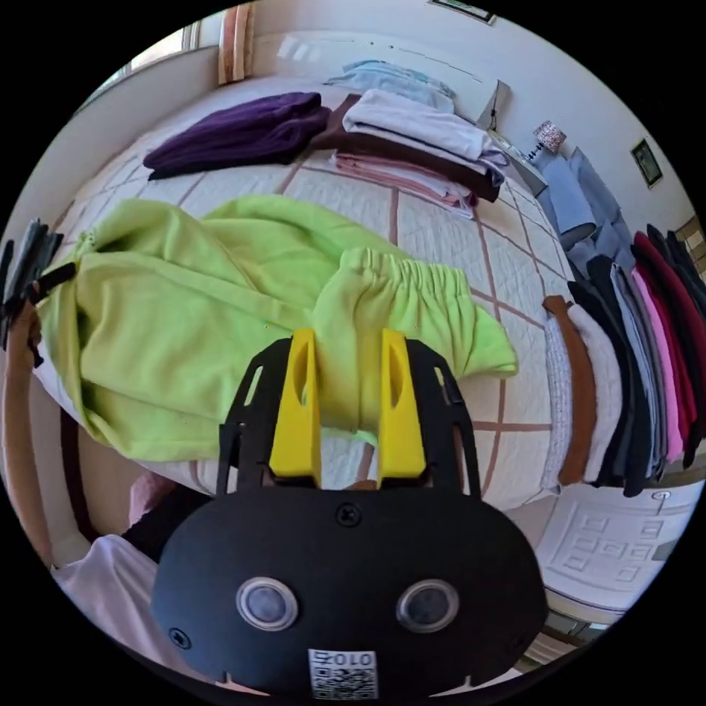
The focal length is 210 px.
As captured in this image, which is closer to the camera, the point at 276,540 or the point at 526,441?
the point at 276,540

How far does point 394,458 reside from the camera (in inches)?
2.47

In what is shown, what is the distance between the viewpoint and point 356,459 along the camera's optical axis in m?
0.21

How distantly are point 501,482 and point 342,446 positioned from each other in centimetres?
25.8

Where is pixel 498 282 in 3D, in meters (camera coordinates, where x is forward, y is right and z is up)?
(0.313, 0.262, 0.129)

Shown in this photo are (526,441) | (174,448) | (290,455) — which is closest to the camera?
(290,455)

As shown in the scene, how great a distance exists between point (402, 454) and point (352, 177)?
1.435 ft

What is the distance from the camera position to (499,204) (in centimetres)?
40.2

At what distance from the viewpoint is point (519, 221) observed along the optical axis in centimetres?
40.5

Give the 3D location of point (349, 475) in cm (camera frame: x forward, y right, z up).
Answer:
(20.4, -0.4, -13.2)

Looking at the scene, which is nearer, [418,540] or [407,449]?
[418,540]

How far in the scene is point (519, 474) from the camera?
9.36 inches

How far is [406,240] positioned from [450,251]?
0.08m

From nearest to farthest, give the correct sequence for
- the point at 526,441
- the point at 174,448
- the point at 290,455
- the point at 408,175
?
1. the point at 290,455
2. the point at 174,448
3. the point at 526,441
4. the point at 408,175

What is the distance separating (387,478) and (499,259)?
453 mm

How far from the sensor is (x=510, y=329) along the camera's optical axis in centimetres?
29.0

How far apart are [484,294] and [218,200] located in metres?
0.46

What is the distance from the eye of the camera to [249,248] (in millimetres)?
221

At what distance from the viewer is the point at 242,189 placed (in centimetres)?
26.1

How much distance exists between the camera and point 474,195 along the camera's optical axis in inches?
11.60

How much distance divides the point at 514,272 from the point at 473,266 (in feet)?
0.42

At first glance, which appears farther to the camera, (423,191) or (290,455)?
(423,191)

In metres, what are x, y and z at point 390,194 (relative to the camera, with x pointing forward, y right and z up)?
(0.315, 0.067, 0.289)
